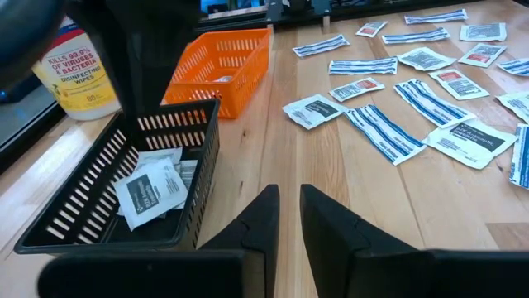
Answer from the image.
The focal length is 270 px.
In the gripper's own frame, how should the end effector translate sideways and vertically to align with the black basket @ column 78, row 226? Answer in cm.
Shift 15.7 centimeters left and 7.0 centimeters down.

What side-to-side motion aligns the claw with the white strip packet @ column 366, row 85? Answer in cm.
Maybe 11.4 centimeters right.

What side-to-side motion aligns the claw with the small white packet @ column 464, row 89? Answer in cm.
Maybe 21.0 centimeters right.

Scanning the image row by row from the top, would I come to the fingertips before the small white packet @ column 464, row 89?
No.

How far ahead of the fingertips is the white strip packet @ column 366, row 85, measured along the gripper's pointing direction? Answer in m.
Approx. 0.244 meters.

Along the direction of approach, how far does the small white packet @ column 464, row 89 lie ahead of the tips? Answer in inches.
About 8.1 inches.

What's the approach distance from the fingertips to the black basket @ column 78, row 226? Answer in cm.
The black basket @ column 78, row 226 is 7.7 centimeters ahead.

